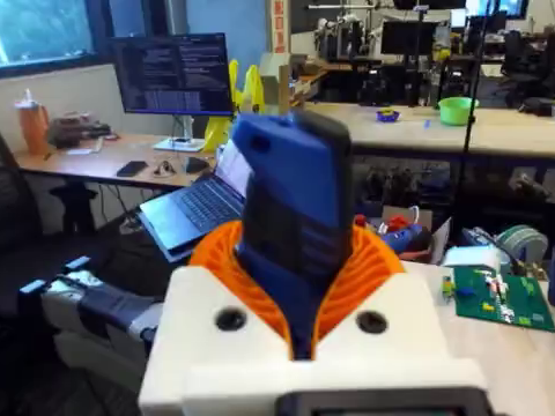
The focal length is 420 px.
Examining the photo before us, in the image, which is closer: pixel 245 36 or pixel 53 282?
pixel 53 282

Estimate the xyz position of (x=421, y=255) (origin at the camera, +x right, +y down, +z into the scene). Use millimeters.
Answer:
(349, 116, 1018)

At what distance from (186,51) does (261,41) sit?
1.207 m

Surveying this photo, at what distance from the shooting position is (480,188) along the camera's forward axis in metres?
2.269

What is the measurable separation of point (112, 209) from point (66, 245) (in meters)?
1.089

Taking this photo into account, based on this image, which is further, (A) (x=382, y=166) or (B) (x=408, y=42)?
(B) (x=408, y=42)

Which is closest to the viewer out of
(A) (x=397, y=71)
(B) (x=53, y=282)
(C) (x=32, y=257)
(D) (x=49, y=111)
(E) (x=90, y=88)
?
(B) (x=53, y=282)

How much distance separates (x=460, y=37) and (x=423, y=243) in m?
5.116

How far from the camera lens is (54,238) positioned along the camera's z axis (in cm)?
199.8

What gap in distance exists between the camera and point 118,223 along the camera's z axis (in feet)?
9.946

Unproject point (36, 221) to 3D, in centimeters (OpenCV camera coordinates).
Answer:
(-114.4, 6.3, 203.8)

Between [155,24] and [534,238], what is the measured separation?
10.288ft

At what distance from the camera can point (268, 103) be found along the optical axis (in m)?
2.395

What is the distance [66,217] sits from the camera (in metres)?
2.201

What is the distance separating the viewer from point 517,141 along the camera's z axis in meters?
2.004

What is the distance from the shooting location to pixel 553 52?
511.1cm

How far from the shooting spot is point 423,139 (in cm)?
209.2

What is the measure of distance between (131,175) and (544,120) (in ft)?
7.181

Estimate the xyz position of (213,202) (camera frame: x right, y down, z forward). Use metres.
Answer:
(-0.183, -0.015, 1.217)

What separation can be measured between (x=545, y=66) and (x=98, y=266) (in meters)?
5.776

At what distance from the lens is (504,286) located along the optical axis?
79.6cm

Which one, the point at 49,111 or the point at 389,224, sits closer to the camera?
the point at 389,224

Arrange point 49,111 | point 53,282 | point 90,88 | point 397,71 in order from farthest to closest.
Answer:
point 397,71
point 90,88
point 49,111
point 53,282
